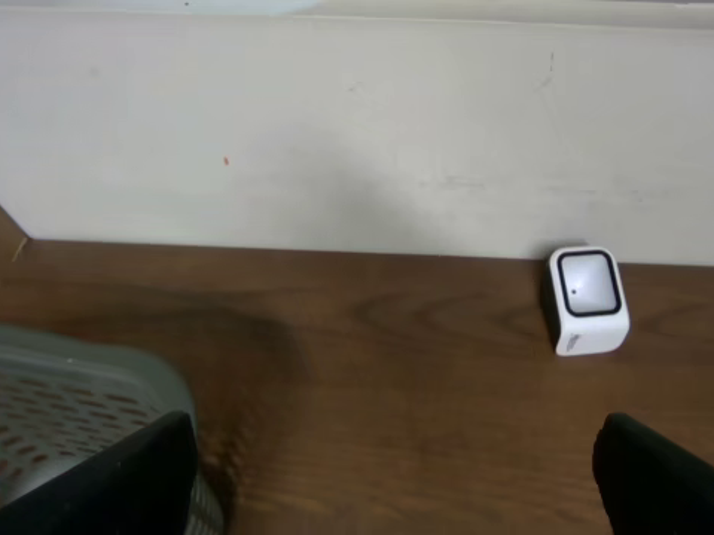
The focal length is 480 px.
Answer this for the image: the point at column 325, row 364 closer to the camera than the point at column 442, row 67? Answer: No
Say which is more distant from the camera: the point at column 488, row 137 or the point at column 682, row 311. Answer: The point at column 682, row 311, by depth.
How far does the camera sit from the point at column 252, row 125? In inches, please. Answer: Close to 22.1 in.
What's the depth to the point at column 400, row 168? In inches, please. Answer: 23.3 in.
